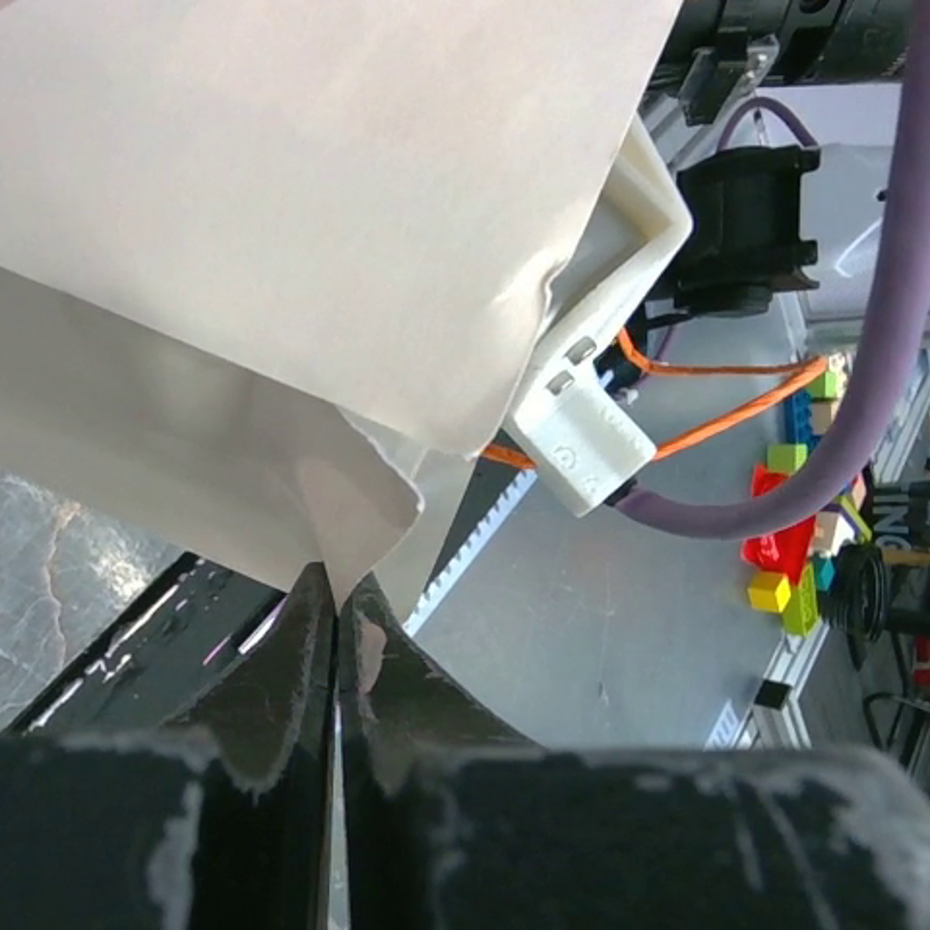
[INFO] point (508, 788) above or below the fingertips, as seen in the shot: below
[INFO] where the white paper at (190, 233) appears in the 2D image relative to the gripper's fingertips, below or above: above
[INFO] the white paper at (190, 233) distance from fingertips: 6.6 centimetres
